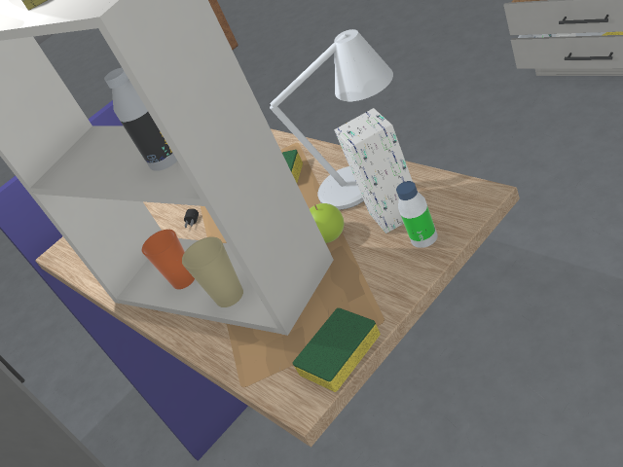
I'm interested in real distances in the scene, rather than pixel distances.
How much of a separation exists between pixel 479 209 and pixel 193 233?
55.9cm

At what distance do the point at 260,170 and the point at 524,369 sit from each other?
113.3cm

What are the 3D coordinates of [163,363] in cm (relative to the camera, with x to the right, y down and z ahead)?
(-37.9, 33.2, 189.2)

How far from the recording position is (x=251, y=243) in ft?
3.451

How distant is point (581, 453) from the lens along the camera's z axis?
5.511ft

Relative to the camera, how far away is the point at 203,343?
3.927 ft

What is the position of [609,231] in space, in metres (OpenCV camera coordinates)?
(0.860, -0.007, 2.134)

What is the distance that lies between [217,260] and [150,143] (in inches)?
8.58

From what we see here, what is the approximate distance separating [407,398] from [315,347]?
977 mm

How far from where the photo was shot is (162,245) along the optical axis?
129.9 cm

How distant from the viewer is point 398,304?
1.106 meters

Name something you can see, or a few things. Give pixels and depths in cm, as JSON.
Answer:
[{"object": "box", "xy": [376, 164], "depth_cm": 115.5}, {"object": "bottle", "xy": [416, 215], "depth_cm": 113.4}]

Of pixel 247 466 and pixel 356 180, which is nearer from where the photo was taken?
pixel 356 180

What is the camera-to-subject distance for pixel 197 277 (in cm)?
117.3

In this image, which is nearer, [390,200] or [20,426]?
[390,200]

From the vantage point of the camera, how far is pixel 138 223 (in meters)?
1.383

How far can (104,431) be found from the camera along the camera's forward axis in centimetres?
227.9

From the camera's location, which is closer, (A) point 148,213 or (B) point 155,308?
(B) point 155,308
